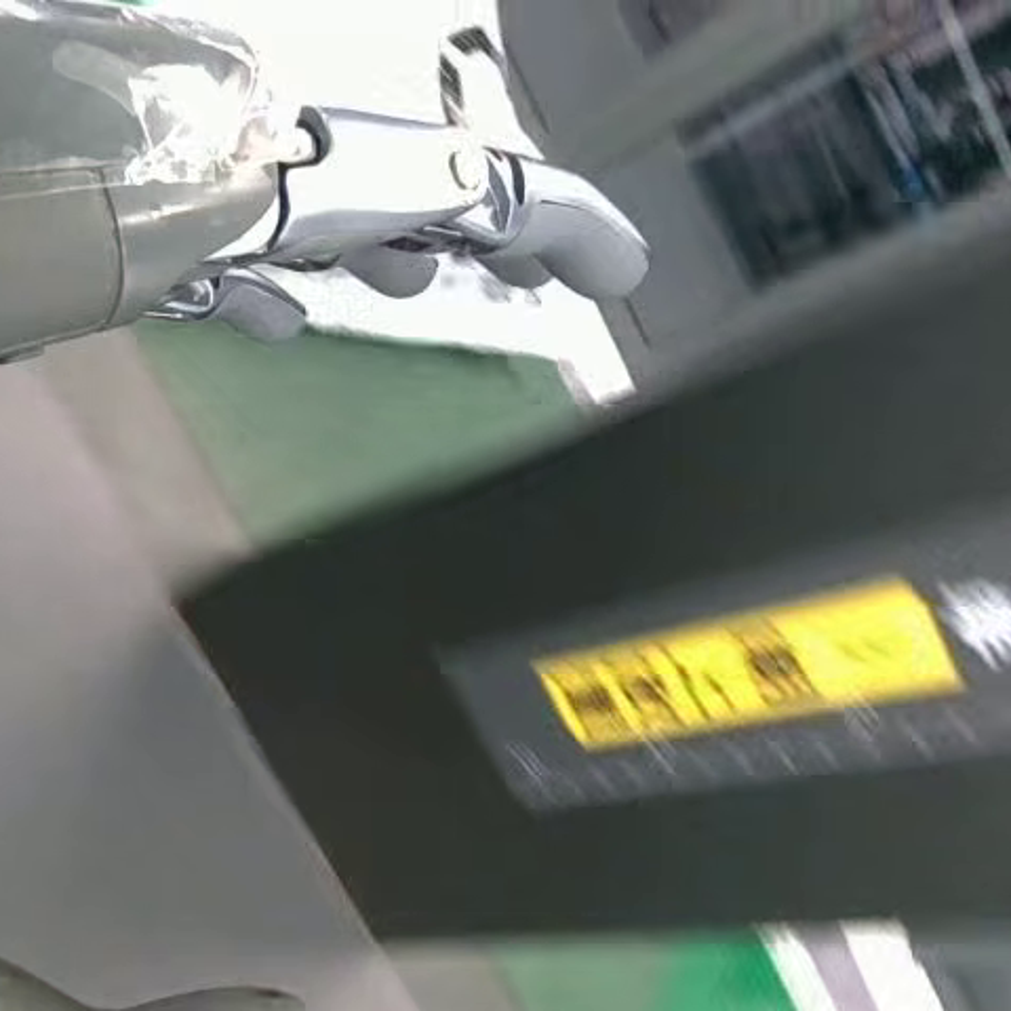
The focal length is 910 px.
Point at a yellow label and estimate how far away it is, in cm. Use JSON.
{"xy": [839, 651], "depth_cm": 17.6}
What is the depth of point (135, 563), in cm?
26.7
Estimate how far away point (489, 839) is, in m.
0.244
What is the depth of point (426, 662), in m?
0.232
